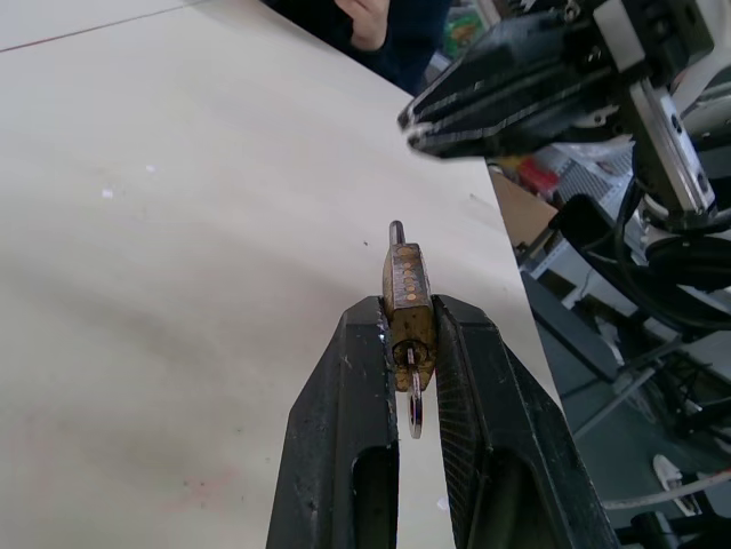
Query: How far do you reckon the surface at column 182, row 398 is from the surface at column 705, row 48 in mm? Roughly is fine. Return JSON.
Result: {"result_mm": 189}
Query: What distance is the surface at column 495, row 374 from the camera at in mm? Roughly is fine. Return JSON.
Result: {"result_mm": 69}
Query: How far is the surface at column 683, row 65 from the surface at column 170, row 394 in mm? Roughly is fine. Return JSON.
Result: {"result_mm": 184}
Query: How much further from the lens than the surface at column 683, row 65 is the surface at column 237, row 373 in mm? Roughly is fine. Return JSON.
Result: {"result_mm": 43}
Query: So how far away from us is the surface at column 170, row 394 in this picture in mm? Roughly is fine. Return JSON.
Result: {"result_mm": 148}
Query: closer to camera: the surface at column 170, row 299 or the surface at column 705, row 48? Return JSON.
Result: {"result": "surface at column 705, row 48"}
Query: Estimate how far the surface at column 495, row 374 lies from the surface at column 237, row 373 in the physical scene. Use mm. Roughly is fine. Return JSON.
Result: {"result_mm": 122}
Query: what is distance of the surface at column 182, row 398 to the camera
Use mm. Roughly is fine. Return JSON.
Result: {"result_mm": 149}
